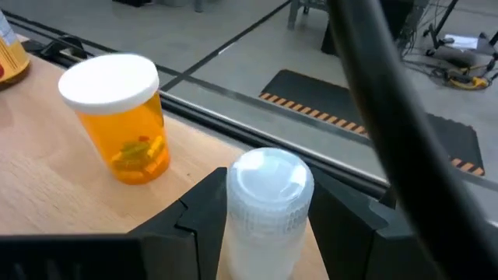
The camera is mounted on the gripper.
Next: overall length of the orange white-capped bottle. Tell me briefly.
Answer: It's about 7.7cm long.
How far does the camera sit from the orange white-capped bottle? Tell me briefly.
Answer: The camera is 12.1cm from the orange white-capped bottle.
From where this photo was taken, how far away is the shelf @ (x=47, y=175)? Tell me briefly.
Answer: Looks like 16.3cm.
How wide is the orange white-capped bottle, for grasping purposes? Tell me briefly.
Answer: 4.4cm or so.
